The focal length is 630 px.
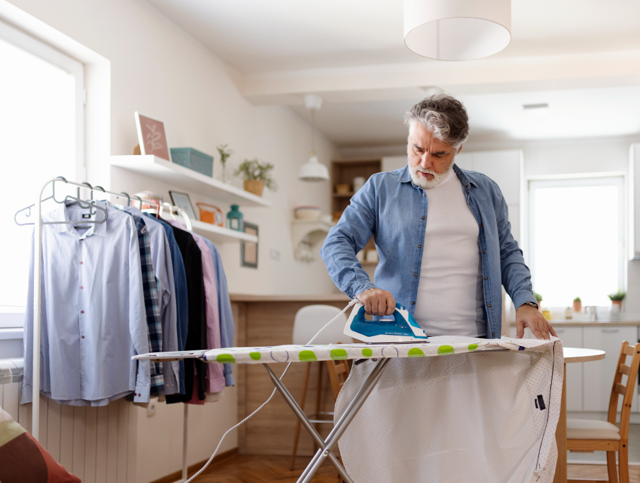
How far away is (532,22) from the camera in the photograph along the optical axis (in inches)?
131

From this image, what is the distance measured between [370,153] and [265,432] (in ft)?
10.9

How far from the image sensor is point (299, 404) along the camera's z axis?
3672mm

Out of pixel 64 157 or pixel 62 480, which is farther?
pixel 64 157

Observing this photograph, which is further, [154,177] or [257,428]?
[257,428]

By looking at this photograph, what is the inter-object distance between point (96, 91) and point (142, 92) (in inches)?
10.7

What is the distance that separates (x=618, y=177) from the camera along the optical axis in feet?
18.8

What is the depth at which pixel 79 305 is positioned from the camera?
2.19 metres

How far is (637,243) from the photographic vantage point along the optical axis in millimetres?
5121

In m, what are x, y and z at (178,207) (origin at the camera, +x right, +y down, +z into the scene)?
(-0.68, -0.16, 2.99)

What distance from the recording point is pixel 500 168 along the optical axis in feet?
18.3

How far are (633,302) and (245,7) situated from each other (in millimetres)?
4208

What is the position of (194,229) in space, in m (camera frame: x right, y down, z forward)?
(-0.62, -0.06, 3.11)

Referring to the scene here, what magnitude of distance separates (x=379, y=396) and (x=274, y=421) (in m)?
2.42

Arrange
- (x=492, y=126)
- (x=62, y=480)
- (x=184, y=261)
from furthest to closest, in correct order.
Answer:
(x=492, y=126) > (x=184, y=261) > (x=62, y=480)

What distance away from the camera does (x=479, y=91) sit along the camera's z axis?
3.98 meters

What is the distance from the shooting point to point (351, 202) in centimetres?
176

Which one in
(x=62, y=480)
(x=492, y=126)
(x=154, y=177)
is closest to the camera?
(x=62, y=480)

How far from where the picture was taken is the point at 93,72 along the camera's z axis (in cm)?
280

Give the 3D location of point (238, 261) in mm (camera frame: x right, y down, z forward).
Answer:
(-518, 124, 3988)

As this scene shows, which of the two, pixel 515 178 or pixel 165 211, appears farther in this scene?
pixel 515 178

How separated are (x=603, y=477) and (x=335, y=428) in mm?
2615

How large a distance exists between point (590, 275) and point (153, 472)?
14.2 ft
